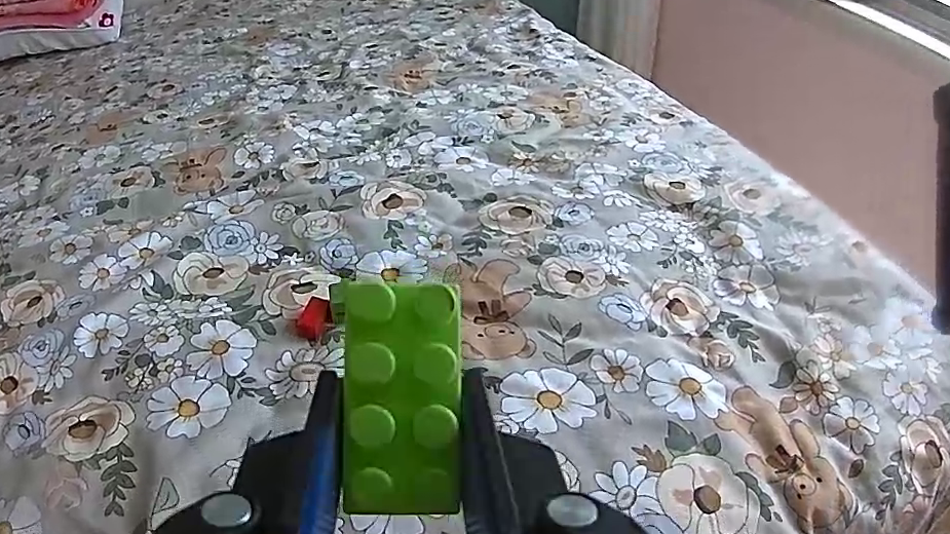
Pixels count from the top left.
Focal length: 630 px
The real-world width of the green toy brick is close to 0.021 metres.
The real-world length of the green toy brick comes to approximately 0.042 metres.
The distance from the camera to the green toy brick is 0.108 metres.
